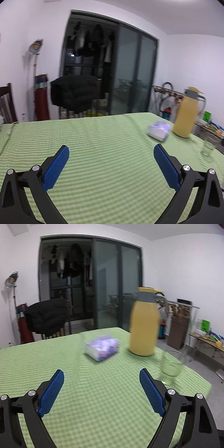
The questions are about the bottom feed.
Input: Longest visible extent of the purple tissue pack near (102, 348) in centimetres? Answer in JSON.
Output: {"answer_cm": 14.9}
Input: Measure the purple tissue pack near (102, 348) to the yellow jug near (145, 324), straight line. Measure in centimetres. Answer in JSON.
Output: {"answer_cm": 21.2}
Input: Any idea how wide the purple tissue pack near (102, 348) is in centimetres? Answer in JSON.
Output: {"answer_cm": 10.5}
